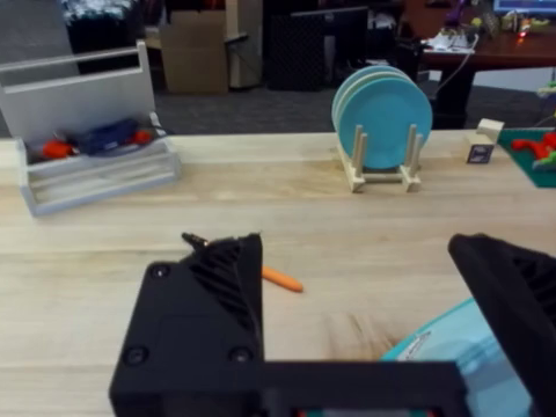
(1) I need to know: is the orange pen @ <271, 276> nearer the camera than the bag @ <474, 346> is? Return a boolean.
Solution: false
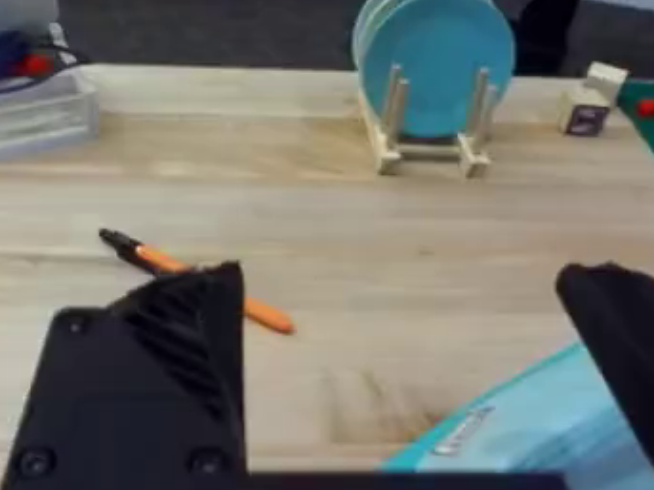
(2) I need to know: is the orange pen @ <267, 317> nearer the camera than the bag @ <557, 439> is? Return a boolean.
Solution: false
